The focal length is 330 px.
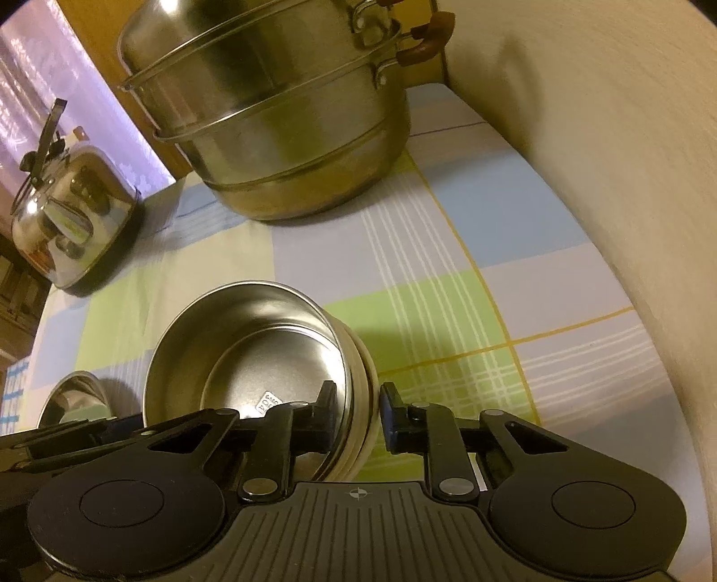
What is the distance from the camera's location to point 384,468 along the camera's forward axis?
0.206 m

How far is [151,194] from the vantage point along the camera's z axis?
52.3 cm

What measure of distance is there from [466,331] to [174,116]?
0.304 metres

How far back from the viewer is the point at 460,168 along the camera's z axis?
32.9cm

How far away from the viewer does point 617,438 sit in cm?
16.6

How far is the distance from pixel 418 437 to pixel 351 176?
0.867 ft

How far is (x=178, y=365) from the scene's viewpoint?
160mm

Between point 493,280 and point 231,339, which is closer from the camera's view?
point 231,339

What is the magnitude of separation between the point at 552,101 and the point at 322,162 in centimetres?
22.9

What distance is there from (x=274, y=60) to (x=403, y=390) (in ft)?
0.852

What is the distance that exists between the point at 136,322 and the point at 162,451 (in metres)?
0.363

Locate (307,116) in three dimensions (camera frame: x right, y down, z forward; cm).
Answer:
(-4.0, -15.6, 23.6)

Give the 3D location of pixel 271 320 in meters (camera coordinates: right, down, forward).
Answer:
(-0.046, 0.006, 0.175)

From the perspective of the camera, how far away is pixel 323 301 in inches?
11.38

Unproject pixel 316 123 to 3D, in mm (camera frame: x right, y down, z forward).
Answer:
(-33, -153, 244)

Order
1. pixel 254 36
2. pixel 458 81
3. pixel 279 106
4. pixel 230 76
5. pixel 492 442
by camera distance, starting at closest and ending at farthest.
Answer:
pixel 492 442 → pixel 254 36 → pixel 230 76 → pixel 279 106 → pixel 458 81

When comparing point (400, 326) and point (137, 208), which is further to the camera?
point (137, 208)

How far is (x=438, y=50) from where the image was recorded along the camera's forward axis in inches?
7.88

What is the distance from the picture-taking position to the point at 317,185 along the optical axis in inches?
11.64

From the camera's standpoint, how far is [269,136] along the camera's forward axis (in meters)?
0.243

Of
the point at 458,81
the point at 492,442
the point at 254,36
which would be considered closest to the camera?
the point at 492,442

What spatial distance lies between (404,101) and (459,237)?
0.155 meters

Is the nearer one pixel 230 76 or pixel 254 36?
pixel 254 36
